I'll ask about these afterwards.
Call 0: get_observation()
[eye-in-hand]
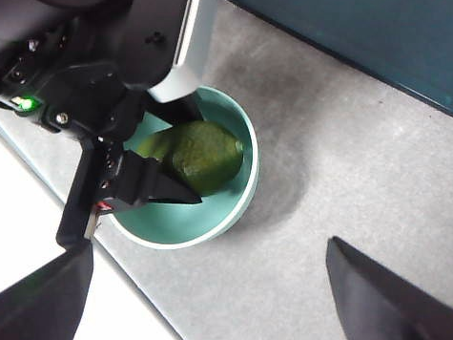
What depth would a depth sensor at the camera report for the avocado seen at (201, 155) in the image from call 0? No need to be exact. It's about 28 centimeters away.
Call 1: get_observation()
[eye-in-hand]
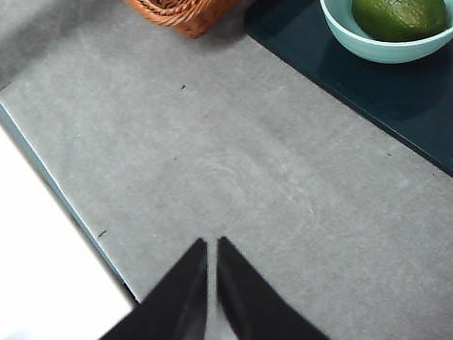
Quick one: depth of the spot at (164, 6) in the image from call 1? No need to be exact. 45 centimeters, roughly.
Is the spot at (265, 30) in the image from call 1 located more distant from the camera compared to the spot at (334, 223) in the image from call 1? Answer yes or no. Yes.
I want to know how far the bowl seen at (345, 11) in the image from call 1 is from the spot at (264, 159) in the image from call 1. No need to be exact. About 15 centimeters, straight-line.
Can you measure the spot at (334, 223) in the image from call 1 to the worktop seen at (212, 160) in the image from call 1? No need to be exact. It's about 12 centimeters.
